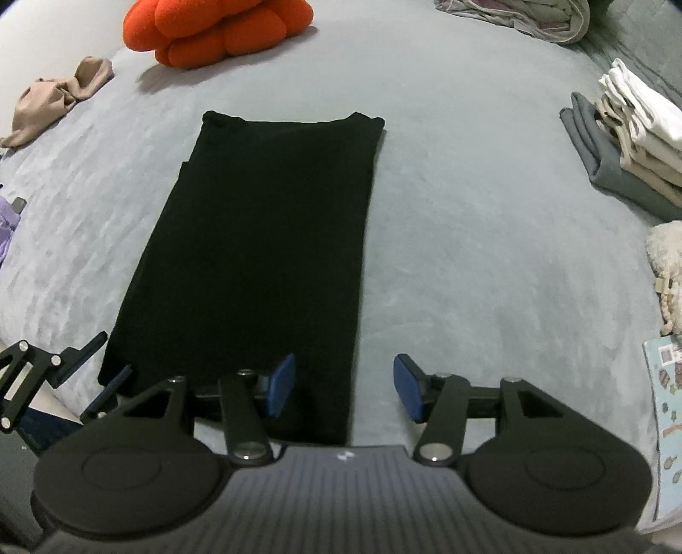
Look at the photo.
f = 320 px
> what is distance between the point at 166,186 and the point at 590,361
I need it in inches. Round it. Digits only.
17
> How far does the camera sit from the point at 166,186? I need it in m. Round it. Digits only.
0.30
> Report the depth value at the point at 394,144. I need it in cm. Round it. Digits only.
31
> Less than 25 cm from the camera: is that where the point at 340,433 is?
Yes
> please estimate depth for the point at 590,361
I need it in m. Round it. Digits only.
0.18
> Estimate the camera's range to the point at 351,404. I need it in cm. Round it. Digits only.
19
